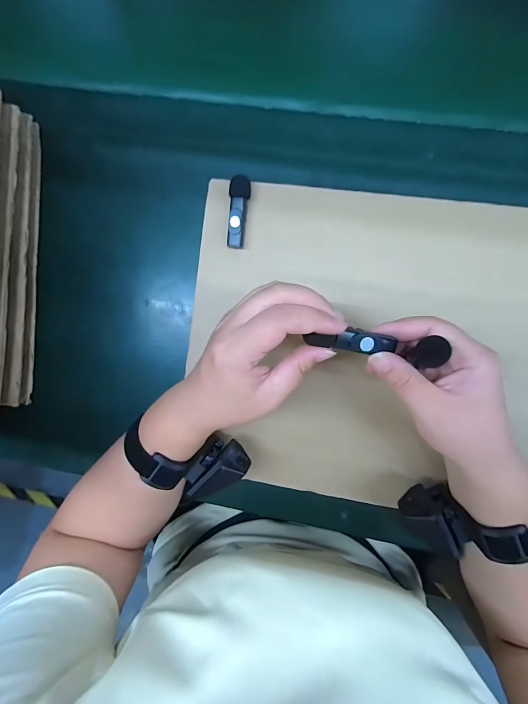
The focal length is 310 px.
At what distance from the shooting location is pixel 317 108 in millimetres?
316

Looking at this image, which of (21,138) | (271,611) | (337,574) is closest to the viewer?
(271,611)

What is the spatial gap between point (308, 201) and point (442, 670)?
0.370m

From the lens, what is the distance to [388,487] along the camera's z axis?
317 mm

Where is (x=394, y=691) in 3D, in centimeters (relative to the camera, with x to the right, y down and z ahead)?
(7.7, 20.0, 18.5)

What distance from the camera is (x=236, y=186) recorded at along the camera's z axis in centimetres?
29.9

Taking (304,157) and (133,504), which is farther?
(304,157)

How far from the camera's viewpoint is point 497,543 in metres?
0.236

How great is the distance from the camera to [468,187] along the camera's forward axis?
30.3cm

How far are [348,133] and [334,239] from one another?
99mm

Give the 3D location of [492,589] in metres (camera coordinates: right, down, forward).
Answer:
(0.198, 0.205, 0.272)

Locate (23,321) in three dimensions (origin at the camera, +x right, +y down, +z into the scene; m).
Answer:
(-0.257, -0.032, 0.336)

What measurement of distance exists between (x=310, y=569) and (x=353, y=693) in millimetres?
89

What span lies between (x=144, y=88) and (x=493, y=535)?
53.4 centimetres

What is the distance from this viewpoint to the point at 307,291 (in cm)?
20.6

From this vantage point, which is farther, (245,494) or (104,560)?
(245,494)

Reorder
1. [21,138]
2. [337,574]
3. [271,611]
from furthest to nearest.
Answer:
[21,138], [337,574], [271,611]

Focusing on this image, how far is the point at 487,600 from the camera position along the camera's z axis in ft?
0.899

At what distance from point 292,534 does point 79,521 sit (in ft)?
0.728

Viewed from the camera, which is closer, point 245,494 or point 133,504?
point 133,504

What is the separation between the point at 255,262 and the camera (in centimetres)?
31.7

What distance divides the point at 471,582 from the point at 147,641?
0.281m

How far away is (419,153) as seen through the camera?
0.953 ft
